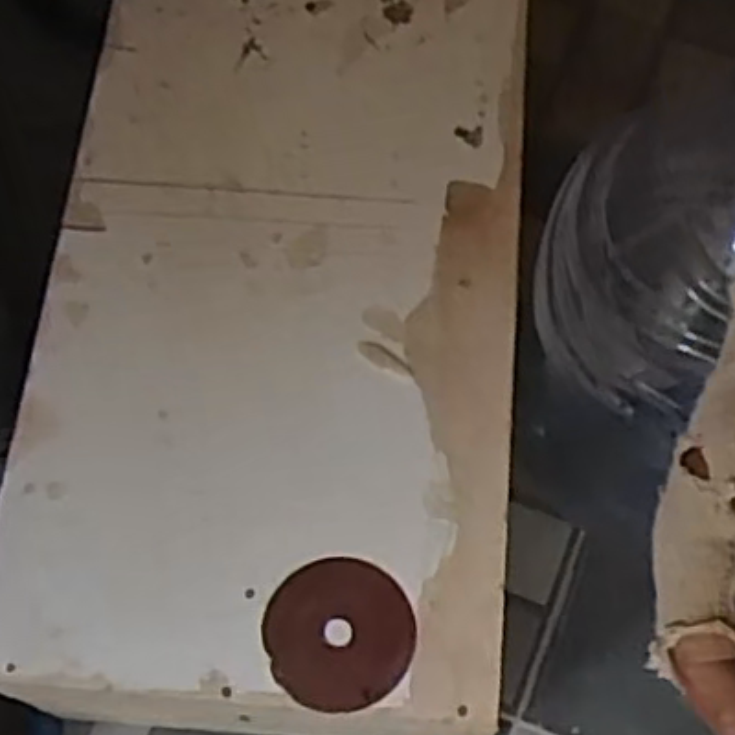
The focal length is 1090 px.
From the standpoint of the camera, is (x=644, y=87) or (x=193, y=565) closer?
(x=193, y=565)

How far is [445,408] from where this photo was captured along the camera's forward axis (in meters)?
0.71

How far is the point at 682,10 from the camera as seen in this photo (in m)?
1.13

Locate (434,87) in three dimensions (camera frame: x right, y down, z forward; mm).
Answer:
(50, -208, 824)

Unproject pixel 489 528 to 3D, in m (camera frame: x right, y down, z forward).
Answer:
(0.076, 0.100, 0.677)

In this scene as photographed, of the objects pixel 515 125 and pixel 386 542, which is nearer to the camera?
pixel 386 542

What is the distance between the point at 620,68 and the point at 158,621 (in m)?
0.74

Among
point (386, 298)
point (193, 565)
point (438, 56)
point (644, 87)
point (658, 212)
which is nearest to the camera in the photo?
point (658, 212)

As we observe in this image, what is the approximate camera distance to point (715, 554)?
0.33m

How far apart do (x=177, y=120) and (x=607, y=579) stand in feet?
1.57

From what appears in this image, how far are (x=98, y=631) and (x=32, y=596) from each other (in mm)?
49

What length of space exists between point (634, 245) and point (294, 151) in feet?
0.98

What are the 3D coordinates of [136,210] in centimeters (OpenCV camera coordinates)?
(-16.4, -11.1, 78.2)

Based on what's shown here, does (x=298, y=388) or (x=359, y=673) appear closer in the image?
(x=359, y=673)

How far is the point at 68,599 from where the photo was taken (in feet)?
2.15

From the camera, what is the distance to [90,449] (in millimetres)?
704

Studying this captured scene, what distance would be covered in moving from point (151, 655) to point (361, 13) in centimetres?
50.7

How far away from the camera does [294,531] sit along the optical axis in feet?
2.21

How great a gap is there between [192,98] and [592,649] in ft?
1.70

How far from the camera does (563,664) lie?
840 millimetres

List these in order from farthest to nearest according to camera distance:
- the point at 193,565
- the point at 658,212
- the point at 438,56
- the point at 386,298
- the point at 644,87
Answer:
the point at 644,87, the point at 438,56, the point at 386,298, the point at 193,565, the point at 658,212

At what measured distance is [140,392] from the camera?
28.29 inches

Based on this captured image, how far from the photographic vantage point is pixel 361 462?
0.70m
